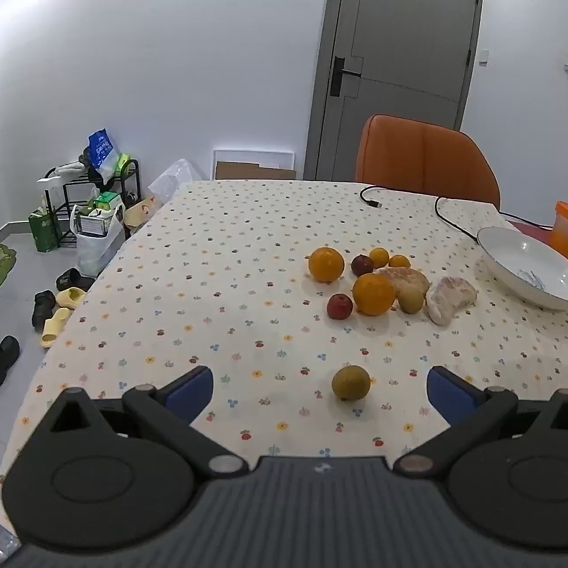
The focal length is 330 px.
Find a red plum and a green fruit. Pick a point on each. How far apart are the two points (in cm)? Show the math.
Red plum: at (339, 306), depth ≈ 29.6 cm
Green fruit: at (411, 299), depth ≈ 31.8 cm
Offset in the image plane ≈ 7.4 cm
Depth offset = 31.8 − 29.6 = 2.2 cm
Distance = √(offset in the image plane² + depth offset²) = √(7.4² + 2.2²) = 7.7 cm
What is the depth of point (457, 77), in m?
1.460
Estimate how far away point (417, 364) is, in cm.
26.5
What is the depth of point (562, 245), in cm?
52.2
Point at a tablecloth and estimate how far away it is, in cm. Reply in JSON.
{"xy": [203, 280], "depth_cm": 32.6}
